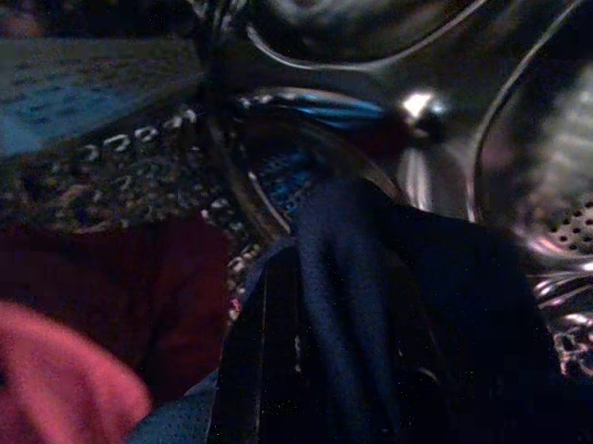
Can you tell how far the spot at pixel (251, 380) is from the camera? I need it in centimeters. Leave out the unit.
6.6
